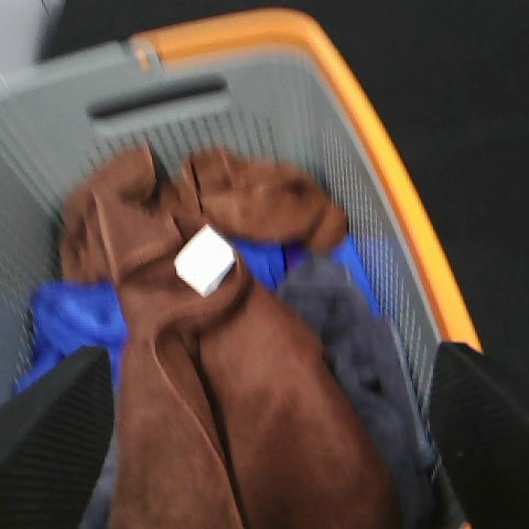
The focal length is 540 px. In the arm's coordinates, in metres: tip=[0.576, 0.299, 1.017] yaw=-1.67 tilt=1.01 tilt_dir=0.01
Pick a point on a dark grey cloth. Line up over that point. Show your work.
Dark grey cloth: at (343, 319)
Going straight down, the gripper lands at: (327, 524)
Offset right in the image ≈ 0.017 m
Offset up in the image ≈ 0.131 m
Image right, in the arm's axes = (cos(yaw), sin(yaw)) = (cos(-1.67), sin(-1.67)) = (-0.099, -0.995)
Image up, in the arm's axes = (-sin(yaw), cos(yaw)) = (0.995, -0.099)
Move = offset right * image right + offset up * image up = 0.017 * (-0.099, -0.995) + 0.131 * (0.995, -0.099) = (0.129, -0.030) m
Goal = tip + move = (0.576, 0.299) + (0.129, -0.030) = (0.705, 0.269) m
Distance to move = sqrt(0.129^2 + (-0.030)^2) = 0.132 m
Lined up before the move (within 0.02 m)? 0.132 >= 0.02, so no
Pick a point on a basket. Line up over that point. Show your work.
Basket: at (384, 165)
Going straight down, the gripper lands at: (327, 524)
Offset right in the image ≈ 0.045 m
Offset up in the image ≈ 0.152 m
Image right, in the arm's axes = (cos(yaw), sin(yaw)) = (cos(-1.67), sin(-1.67)) = (-0.099, -0.995)
Image up, in the arm's axes = (-sin(yaw), cos(yaw)) = (0.995, -0.099)
Move = offset right * image right + offset up * image up = 0.045 * (-0.099, -0.995) + 0.152 * (0.995, -0.099) = (0.147, -0.060) m
Goal = tip + move = (0.576, 0.299) + (0.147, -0.060) = (0.723, 0.239) m
Distance to move = sqrt(0.147^2 + (-0.060)^2) = 0.159 m
Lined up before the move (within 0.02 m)? 0.159 >= 0.02, so no
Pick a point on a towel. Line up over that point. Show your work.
Towel: at (217, 364)
Going straight down, the gripper lands at: (327, 524)
Offset right in the image ≈ -0.061 m
Offset up in the image ≈ 0.090 m
Image right, in the arm's axes = (cos(yaw), sin(yaw)) = (cos(-1.67), sin(-1.67)) = (-0.099, -0.995)
Image up, in the arm's axes = (-sin(yaw), cos(yaw)) = (0.995, -0.099)
Move = offset right * image right + offset up * image up = -0.061 * (-0.099, -0.995) + 0.090 * (0.995, -0.099) = (0.096, 0.052) m
Goal = tip + move = (0.576, 0.299) + (0.096, 0.052) = (0.672, 0.351) m
Distance to move = sqrt(0.096^2 + 0.052^2) = 0.109 m
Lined up before the move (within 0.02 m)? 0.109 >= 0.02, so no
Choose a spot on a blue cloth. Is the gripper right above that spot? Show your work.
Blue cloth: at (67, 315)
Going straight down, the gripper lands at: (327, 524)
Offset right in the image ≈ -0.172 m
Offset up in the image ≈ 0.138 m
Image right, in the arm's axes = (cos(yaw), sin(yaw)) = (cos(-1.67), sin(-1.67)) = (-0.099, -0.995)
Image up, in the arm's axes = (-sin(yaw), cos(yaw)) = (0.995, -0.099)
Move = offset right * image right + offset up * image up = -0.172 * (-0.099, -0.995) + 0.138 * (0.995, -0.099) = (0.154, 0.157) m
Goal = tip + move = (0.576, 0.299) + (0.154, 0.157) = (0.730, 0.456) m
Distance to move = sqrt(0.154^2 + 0.157^2) = 0.220 m
Lined up (within 0.02 m)? 0.220 >= 0.02, so no
